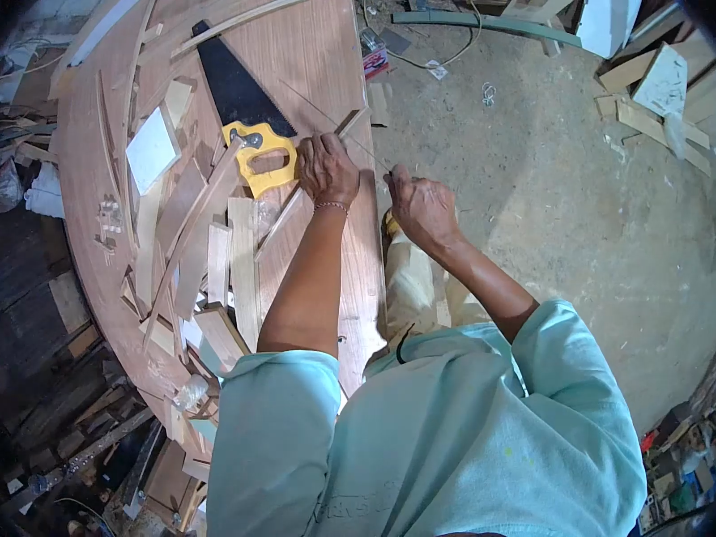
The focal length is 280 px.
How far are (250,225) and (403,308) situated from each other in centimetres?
38.5

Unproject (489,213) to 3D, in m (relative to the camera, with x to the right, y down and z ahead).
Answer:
(0.564, -0.242, 1.076)

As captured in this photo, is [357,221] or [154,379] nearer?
[357,221]

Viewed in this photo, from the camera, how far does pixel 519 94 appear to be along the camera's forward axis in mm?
803

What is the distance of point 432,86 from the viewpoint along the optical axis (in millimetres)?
897

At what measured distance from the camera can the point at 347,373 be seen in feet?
1.786

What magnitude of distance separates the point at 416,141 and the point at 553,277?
2.985ft

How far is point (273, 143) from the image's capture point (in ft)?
1.221

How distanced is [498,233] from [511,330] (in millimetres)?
939

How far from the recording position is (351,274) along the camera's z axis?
45.5 centimetres

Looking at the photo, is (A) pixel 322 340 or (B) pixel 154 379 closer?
(A) pixel 322 340

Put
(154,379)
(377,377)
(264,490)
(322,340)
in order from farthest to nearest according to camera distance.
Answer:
(154,379) → (377,377) → (322,340) → (264,490)

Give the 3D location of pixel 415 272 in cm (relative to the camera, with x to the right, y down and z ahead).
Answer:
(16.4, 1.1, 77.0)

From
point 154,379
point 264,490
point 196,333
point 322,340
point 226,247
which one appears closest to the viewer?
point 264,490

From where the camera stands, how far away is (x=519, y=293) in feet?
0.945

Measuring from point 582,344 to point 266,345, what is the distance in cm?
31.1

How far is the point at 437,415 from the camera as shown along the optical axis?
0.677ft

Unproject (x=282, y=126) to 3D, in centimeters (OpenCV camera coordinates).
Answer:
(-11.5, -22.0, 37.2)

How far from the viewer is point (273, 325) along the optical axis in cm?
22.6

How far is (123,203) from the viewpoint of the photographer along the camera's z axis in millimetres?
452

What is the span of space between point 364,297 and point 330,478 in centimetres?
32.6

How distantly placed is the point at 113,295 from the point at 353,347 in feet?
2.738
